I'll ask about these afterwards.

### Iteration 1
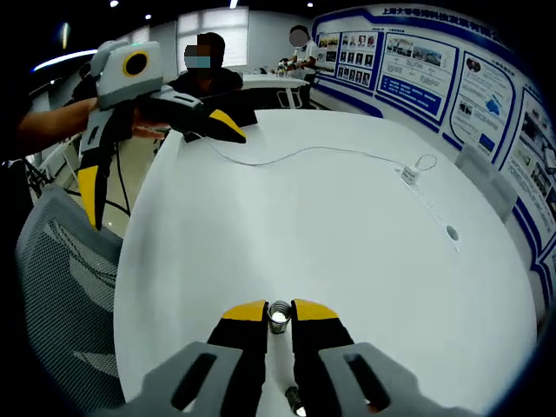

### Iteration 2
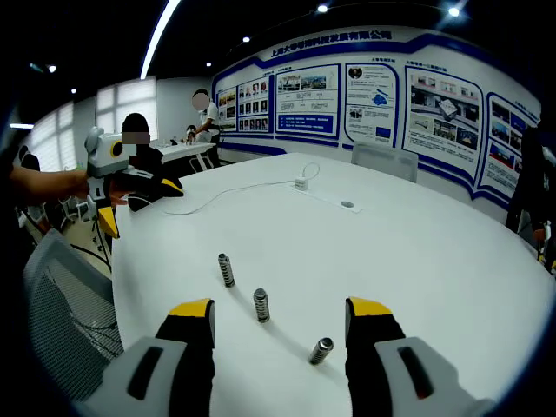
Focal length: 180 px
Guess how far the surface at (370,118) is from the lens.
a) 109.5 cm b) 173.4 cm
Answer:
b
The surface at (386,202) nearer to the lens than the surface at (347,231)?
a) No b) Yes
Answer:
a
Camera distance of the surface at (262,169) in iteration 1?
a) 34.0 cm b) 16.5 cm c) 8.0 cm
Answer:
a
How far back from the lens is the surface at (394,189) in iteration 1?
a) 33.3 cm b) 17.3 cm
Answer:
a
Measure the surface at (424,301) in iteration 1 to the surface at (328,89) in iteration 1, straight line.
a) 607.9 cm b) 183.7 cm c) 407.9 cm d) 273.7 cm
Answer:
c
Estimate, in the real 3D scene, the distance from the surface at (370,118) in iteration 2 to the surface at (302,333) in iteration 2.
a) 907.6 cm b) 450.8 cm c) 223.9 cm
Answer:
c
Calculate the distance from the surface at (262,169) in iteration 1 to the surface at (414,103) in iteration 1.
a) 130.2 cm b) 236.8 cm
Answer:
b
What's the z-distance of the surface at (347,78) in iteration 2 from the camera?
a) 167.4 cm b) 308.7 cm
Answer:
a
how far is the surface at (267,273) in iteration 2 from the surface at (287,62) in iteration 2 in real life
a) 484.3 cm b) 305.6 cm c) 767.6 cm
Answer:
b
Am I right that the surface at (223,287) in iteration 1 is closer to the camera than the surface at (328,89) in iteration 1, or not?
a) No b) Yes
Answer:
b
